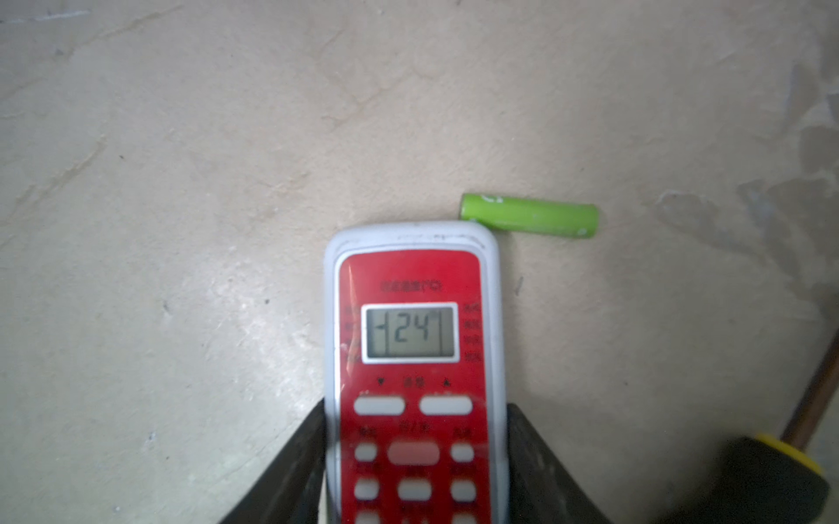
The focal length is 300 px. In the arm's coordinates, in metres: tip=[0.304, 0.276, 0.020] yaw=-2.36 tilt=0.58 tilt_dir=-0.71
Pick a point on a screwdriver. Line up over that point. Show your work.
Screwdriver: pixel (761, 495)
Spot straight below the gripper: (411, 427)
Error right in the picture ≈ 0.096 m
Error up in the picture ≈ -0.012 m
Picture right, in the arm's axes = (cos(yaw), sin(yaw)) = (cos(-2.36), sin(-2.36)) = (-0.710, -0.704)
Picture up, in the arm's axes = (-sin(yaw), cos(yaw)) = (0.704, -0.710)
Move = error right × picture right + error up × picture up = 0.096 × (-0.710, -0.704) + (-0.012) × (0.704, -0.710) = (-0.077, -0.059) m
Goal = tip + move = (0.304, 0.276) + (-0.077, -0.059) = (0.227, 0.217) m
Distance to move = √((-0.077)² + (-0.059)²) = 0.097 m
Lined up to begin with (within 0.02 m)? 0.097 ≥ 0.02, so no
